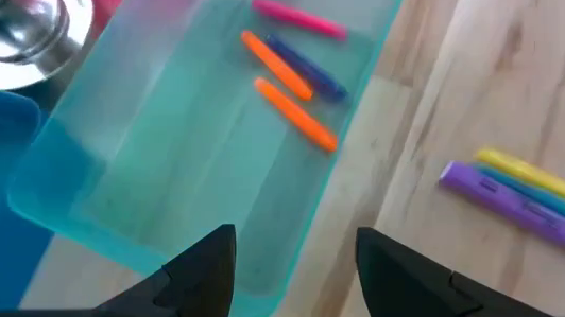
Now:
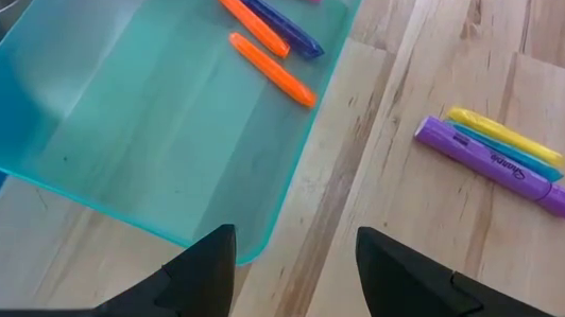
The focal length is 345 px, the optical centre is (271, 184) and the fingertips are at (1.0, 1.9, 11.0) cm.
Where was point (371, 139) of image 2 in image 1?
[393, 183]
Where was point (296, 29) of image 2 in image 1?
[320, 71]
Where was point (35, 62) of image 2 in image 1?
[85, 116]
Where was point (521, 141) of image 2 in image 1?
[559, 185]
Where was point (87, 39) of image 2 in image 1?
[127, 90]
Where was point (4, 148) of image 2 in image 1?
[57, 200]
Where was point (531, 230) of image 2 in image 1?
out of view
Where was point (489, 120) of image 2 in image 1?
[522, 162]
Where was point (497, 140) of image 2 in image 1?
[531, 184]
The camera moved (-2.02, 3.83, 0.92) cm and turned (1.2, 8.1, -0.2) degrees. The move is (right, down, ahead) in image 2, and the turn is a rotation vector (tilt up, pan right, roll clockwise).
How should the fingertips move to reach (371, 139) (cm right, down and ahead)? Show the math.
In image 1: (393, 183)
Lens distortion: small
With the camera's turn undone = (393, 183) rotated by (-1.2, -8.1, 0.2) degrees = (340, 190)
Shift in y = 190 − 139 = 51 px
Pixels from centre = 190 − 184 = 6 px
Depth = (focal length × move down − pixels from centre × move ahead) ÷ shift = (345 × 3.83 − 6 × 0.92) ÷ 51 = (1321.35 − 5.52) ÷ 51 = 1315.83 ÷ 51 = 25.8 cm
Right of the camera = (x − centre x) × depth ÷ focal length = (371 − 271) × 25.8 ÷ 345 = 7.5 cm
Down from the camera = (y − centre y) × depth ÷ focal length = (139 − 184) × 25.8 ÷ 345 = -3.4 cm
From the fingertips = (right, down, depth) − fingertips = (7.5, -3.4, 25.8) − (1.0, 1.9, 11.0) = (6.5, -5.3, 14.8) cm
Would the fingertips close on that exact spot? no
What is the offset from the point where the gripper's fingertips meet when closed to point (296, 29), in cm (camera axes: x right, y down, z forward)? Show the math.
In image 1: (320, 71)
Lens distortion: small
With the camera's turn undone = (320, 71) rotated by (-1.2, -8.1, 0.2) degrees = (271, 80)
Shift in y = 80 − 29 = 51 px
Pixels from centre = 80 − 184 = -104 px
Depth = (focal length × move down − pixels from centre × move ahead) ÷ shift = (345 × 3.83 − (-104) × 0.92) ÷ 51 = (1321.35 − (-95.68)) ÷ 51 = 1417.03 ÷ 51 = 27.8 cm
Right of the camera = (x − centre x) × depth ÷ focal length = (296 − 271) × 27.8 ÷ 345 = 2.0 cm
Down from the camera = (y − centre y) × depth ÷ focal length = (29 − 184) × 27.8 ÷ 345 = -12.5 cm
From the fingertips = (right, down, depth) − fingertips = (2.0, -12.5, 27.8) − (1.0, 1.9, 11.0) = (1.0, -14.4, 16.8) cm
Would the fingertips close on that exact spot? no
